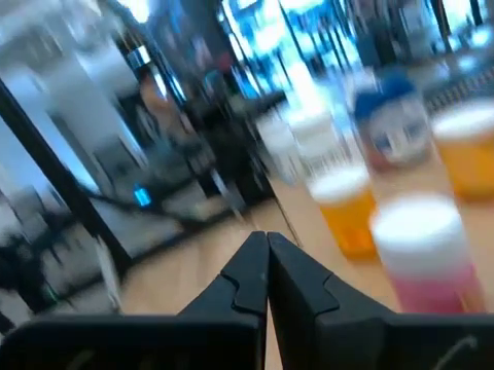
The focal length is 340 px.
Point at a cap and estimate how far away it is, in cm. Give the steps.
Position in the image: (339, 185)
Edges: (310, 194), (368, 174)
Apparent size = √((368 - 310)² + (194 - 174)²) = 61 px
Physical size ≈ 4.3 cm
Distance = focal length · physical size / apparent size = 340 · 4.3 / 61 = 24.0 cm
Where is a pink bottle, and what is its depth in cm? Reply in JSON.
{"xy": [417, 227], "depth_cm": 14.3}
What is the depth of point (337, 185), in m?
0.23
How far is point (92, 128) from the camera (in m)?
3.63
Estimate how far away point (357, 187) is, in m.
0.23
